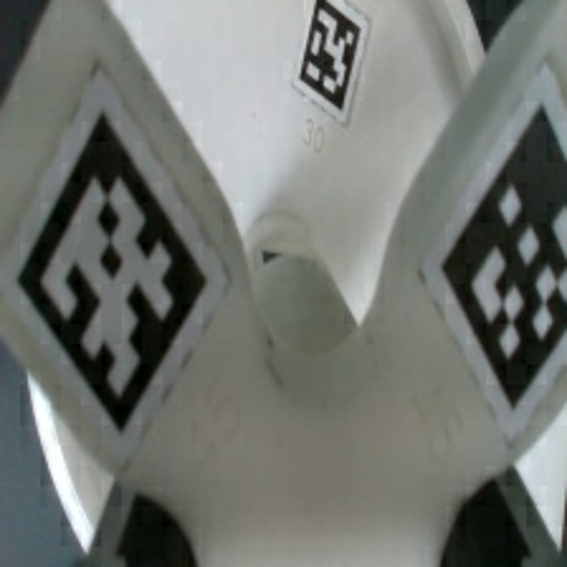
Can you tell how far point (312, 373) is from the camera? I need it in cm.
Somewhere near 7.2 centimetres.
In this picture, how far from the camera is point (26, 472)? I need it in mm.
About 179 millimetres from the camera.
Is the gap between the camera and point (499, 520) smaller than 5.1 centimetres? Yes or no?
no
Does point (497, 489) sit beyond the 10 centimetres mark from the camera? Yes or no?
no
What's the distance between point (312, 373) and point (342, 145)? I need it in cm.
About 11.4 centimetres apart.
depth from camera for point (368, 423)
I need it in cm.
6.7 centimetres from the camera.
